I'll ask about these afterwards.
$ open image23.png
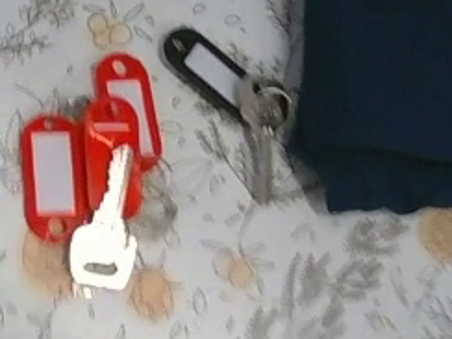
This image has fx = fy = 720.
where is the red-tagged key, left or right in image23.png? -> Left.
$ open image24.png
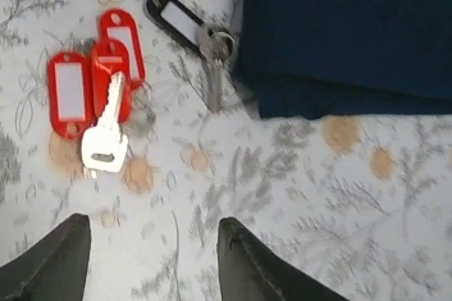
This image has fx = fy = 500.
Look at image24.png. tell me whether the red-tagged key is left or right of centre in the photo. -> Left.
